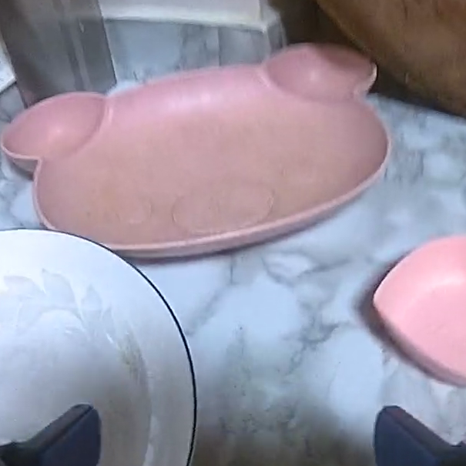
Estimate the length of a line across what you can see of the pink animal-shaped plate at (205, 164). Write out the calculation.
True size ~ 19.5 cm
Edge pixels: (32, 195), (381, 122)
Size in the image = sqrt((381 - 32)**2 + (195 - 122)**2) = 357 px
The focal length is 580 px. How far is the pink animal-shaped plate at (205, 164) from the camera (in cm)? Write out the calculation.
Distance = focal length * true size / size in the image = 580 * 19.5 / 357 = 31.7 cm
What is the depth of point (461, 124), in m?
0.352
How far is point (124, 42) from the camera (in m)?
0.401
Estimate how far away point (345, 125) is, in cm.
32.3
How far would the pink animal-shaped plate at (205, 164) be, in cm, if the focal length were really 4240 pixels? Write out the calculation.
Distance = focal length * true size / size in the image = 4240 * 19.5 / 357 = 231.6 cm
